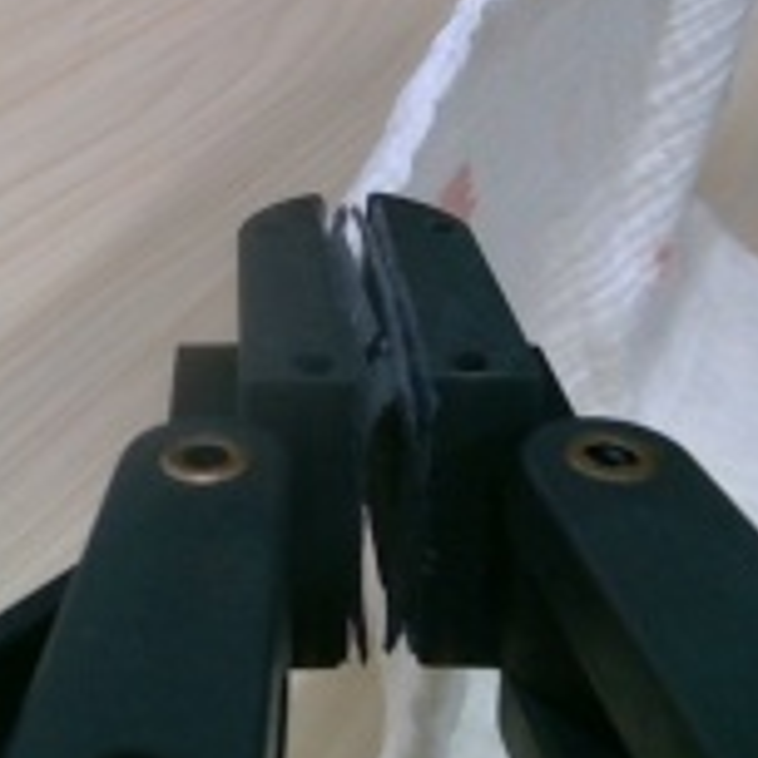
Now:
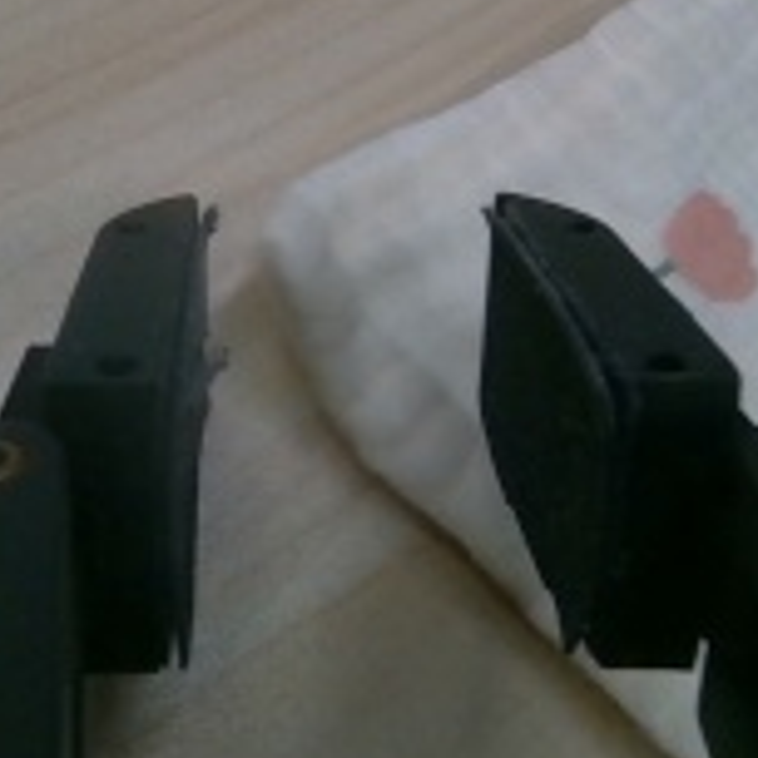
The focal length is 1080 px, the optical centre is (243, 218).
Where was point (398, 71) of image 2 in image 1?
out of view
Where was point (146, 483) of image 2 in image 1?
on the gripper
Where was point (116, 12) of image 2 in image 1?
out of view
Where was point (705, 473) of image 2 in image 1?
on the gripper
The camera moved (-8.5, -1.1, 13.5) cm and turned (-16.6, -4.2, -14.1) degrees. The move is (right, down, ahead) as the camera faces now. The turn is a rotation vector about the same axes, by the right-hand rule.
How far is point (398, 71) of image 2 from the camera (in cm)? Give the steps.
Same point in image 1: out of view, so can't triangulate
Depth by eye: about 14.1 cm
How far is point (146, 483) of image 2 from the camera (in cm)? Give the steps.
Same point in image 1: it moves with the camera, so can't triangulate
Depth by eye: about 7.1 cm
